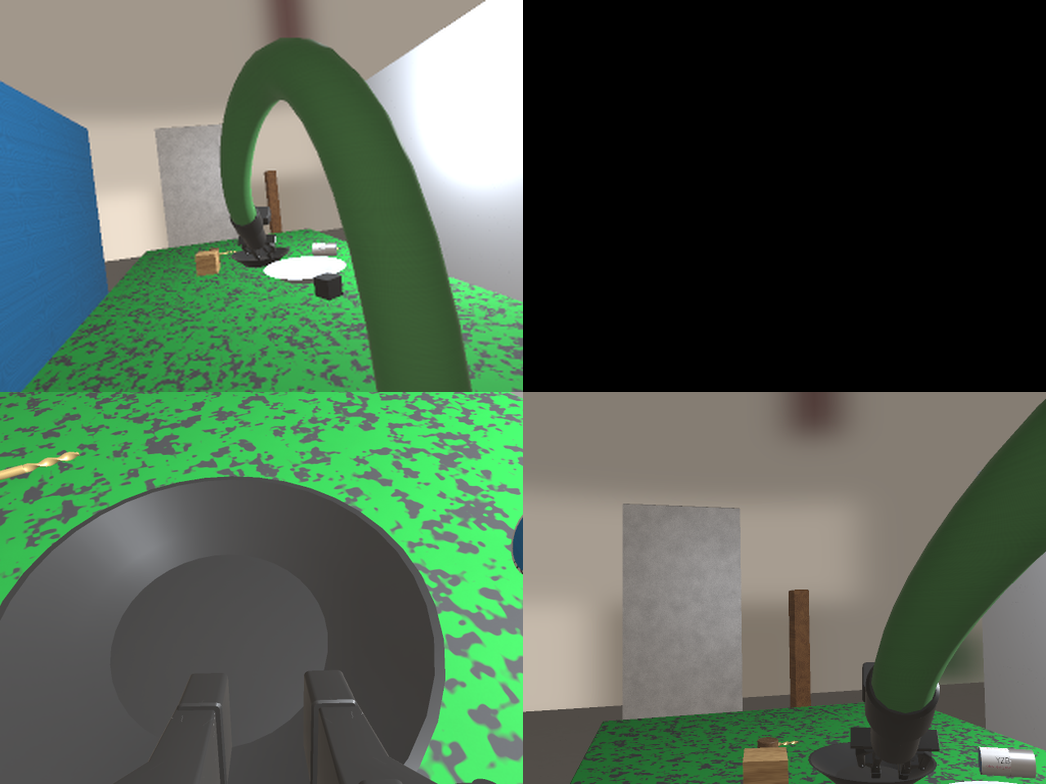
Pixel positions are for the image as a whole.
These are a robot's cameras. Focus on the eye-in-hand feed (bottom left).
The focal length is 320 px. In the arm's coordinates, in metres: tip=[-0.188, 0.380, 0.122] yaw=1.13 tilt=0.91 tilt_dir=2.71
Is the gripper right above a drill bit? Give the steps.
Drill bit: pixel (34, 466)
Spot straight below the gripper: (268, 733)
Error right in the picture ~ -0.150 m
Error up in the picture ~ 0.170 m
Picture right, in the arm's axes = (cos(yaw), sin(yaw)) = (cos(1.13), sin(1.13)) = (0.427, 0.904)
Picture up, in the arm's axes = (-sin(yaw), cos(yaw)) = (-0.904, 0.427)
Move = error right * picture right + error up * picture up = -0.150 * (0.427, 0.904) + 0.170 * (-0.904, 0.427) = (-0.218, -0.063) m
New position = tip + move = (-0.188, 0.380) + (-0.218, -0.063) = (-0.406, 0.317) m
Distance to move = sqrt((-0.218)**2 + (-0.063)**2) = 0.227 m
Lined up (within 0.02 m)? 0.227 >= 0.02, so no
